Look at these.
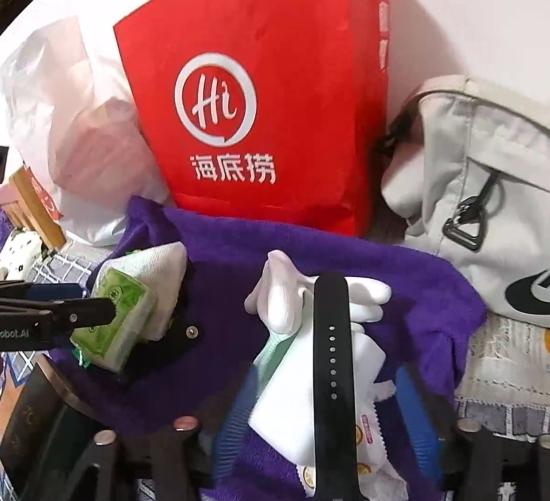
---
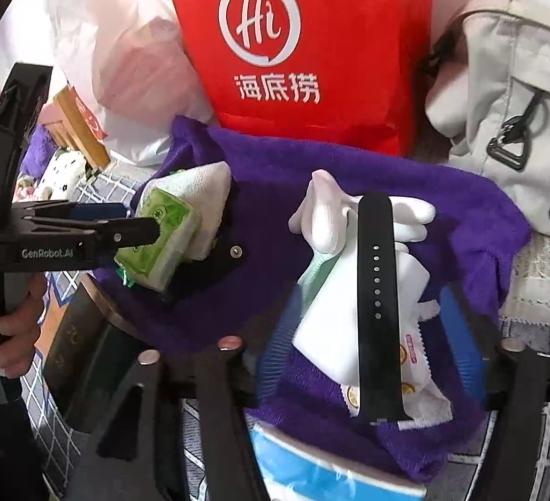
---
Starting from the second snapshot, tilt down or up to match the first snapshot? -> Up.
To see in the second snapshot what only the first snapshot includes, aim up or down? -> Up.
